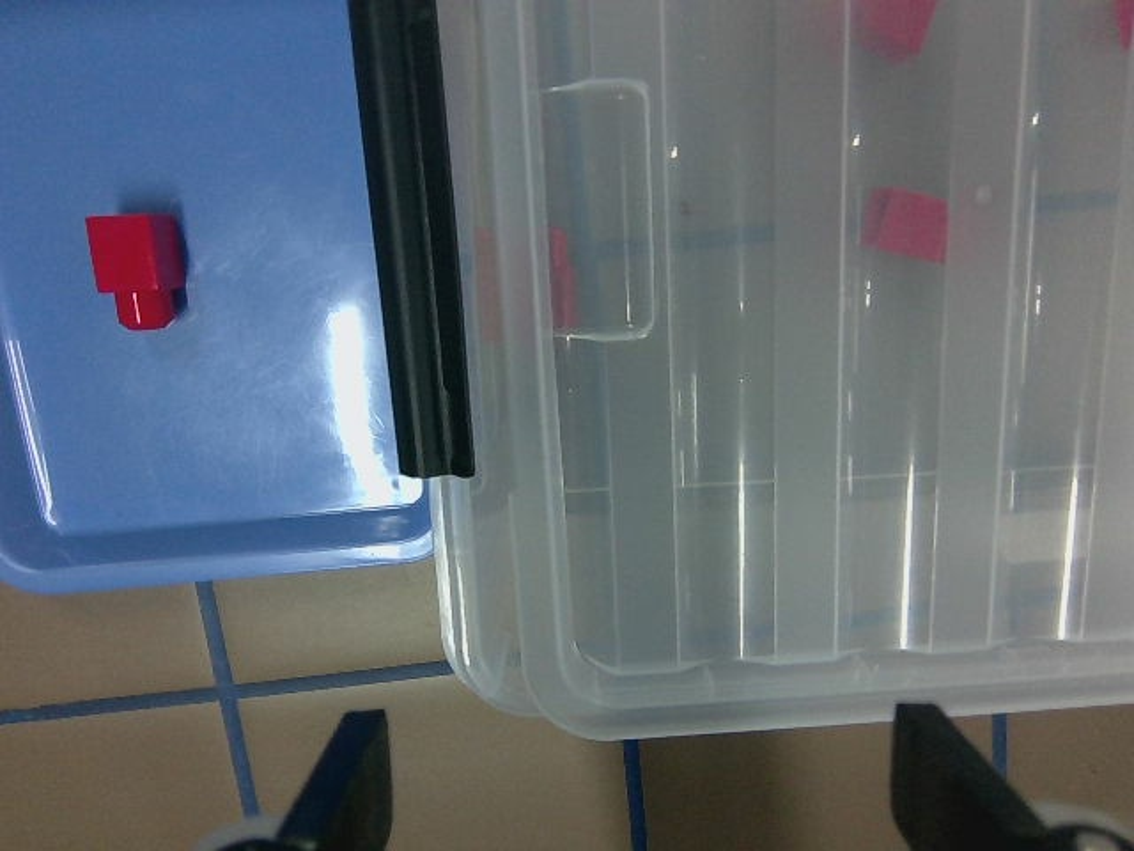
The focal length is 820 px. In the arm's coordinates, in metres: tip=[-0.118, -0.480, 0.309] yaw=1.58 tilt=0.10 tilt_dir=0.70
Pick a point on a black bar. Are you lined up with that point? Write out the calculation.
Black bar: at (396, 36)
Where the gripper would land: (562, 427)
Error right in the image: about -0.055 m
Error up in the image: about 0.159 m
Image right, in the arm's axes = (cos(yaw), sin(yaw)) = (cos(1.58), sin(1.58)) = (-0.009, 1.000)
Image up, in the arm's axes = (-sin(yaw), cos(yaw)) = (-1.000, -0.009)
Move = error right * image right + error up * image up = -0.055 * (-0.009, 1.000) + 0.159 * (-1.000, -0.009) = (-0.159, -0.056) m
New position = tip + move = (-0.118, -0.480) + (-0.159, -0.056) = (-0.277, -0.536) m
Length of the move = sqrt((-0.159)^2 + (-0.056)^2) = 0.169 m
Lined up (within 0.02 m)? 0.169 >= 0.02, so no
